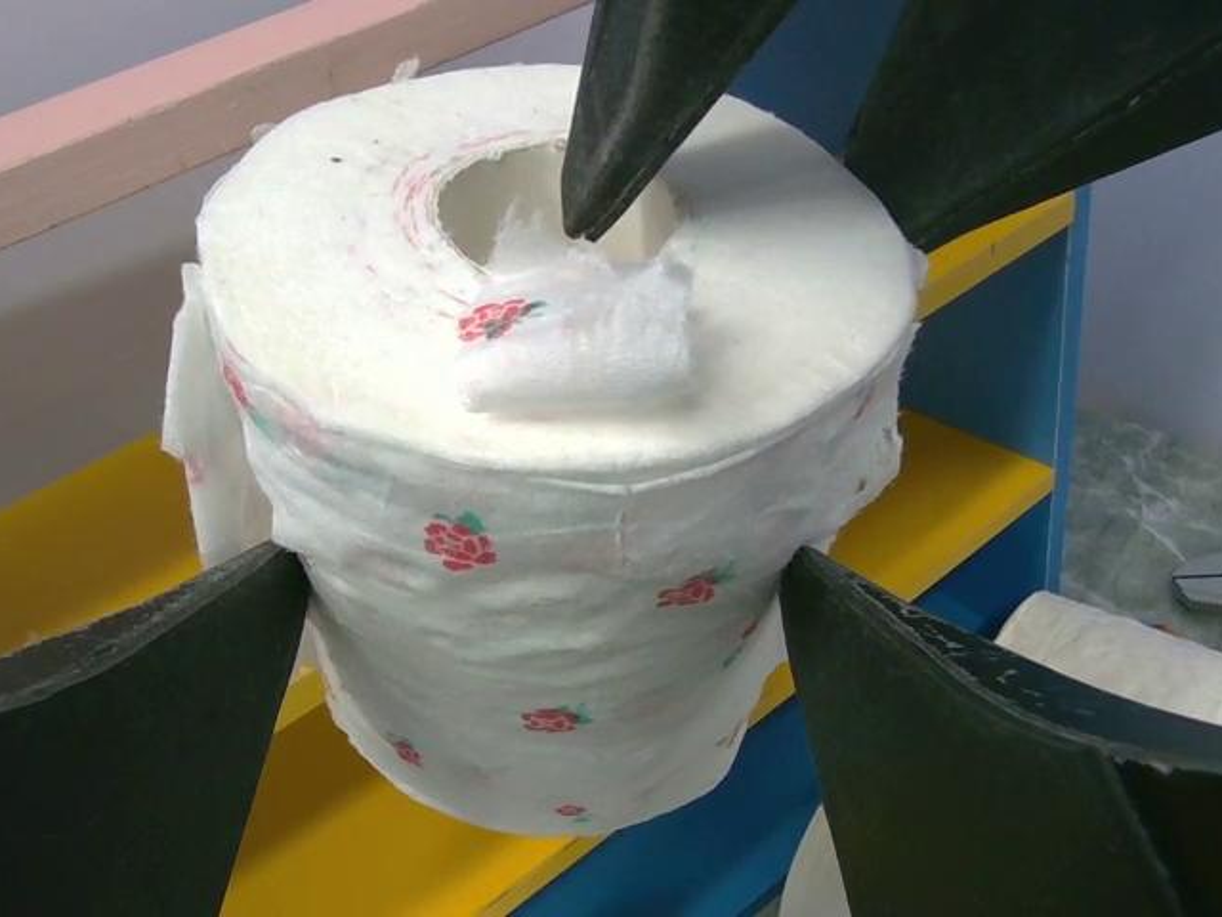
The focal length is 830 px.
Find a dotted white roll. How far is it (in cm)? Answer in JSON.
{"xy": [545, 553], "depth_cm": 10.2}
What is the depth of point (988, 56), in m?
0.113
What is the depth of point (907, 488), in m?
0.390
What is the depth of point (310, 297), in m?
0.107
